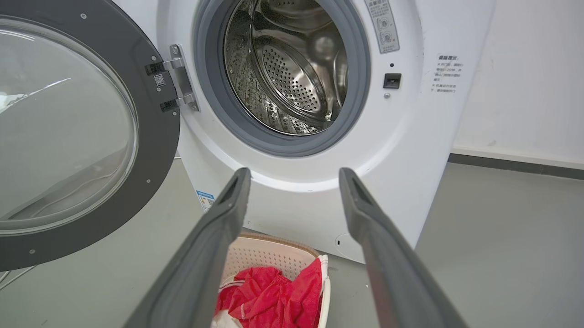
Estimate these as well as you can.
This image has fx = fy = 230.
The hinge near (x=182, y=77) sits 0.474 metres from the camera.
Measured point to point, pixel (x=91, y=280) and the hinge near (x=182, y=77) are 0.661 metres apart.
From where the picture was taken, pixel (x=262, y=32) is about 0.740 metres away.
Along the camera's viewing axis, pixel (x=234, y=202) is 0.089 metres out.
